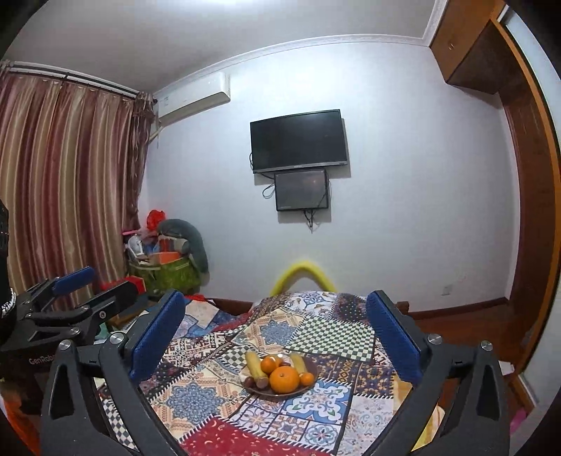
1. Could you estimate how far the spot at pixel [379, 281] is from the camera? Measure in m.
1.54 metres
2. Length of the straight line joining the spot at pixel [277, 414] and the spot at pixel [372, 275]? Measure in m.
1.44 metres
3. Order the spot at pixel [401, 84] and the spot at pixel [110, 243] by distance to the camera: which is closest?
The spot at pixel [401, 84]
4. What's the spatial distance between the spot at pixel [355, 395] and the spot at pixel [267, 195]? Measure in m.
1.53 metres
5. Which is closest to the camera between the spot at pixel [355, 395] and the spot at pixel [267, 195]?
The spot at pixel [355, 395]
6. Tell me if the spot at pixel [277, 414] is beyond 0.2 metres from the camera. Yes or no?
Yes
